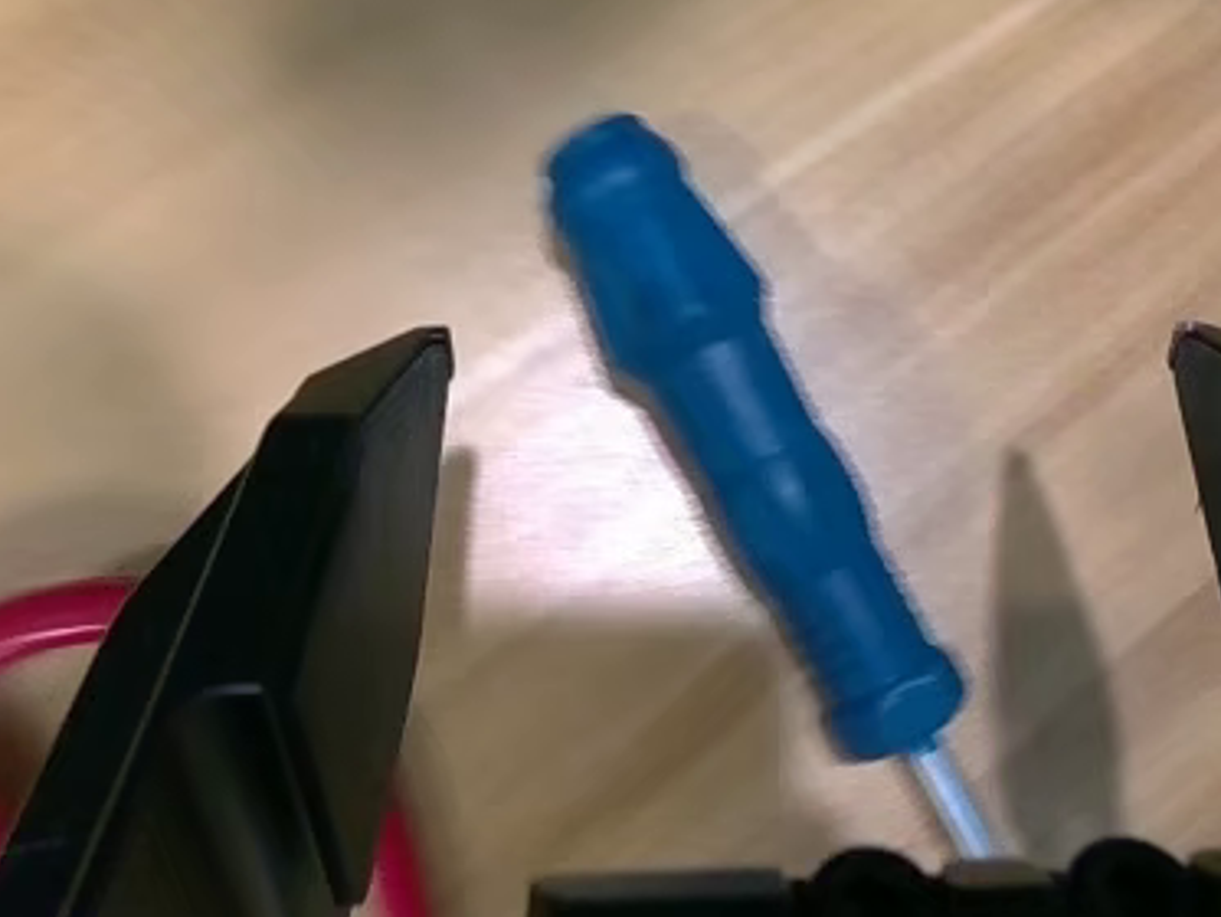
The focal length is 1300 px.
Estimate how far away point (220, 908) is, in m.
0.081
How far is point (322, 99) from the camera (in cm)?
17.3
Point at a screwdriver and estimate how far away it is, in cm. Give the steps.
Pixel: (672, 293)
Opposite edges: (590, 129), (900, 754)
Apparent size = sqrt((900 - 590)^2 + (754 - 129)^2) = 698 px
True size: about 8.3 cm
Depth = focal length * true size / apparent size = 1300 * 8.3 / 698 = 15.5 cm
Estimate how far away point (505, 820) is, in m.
0.159
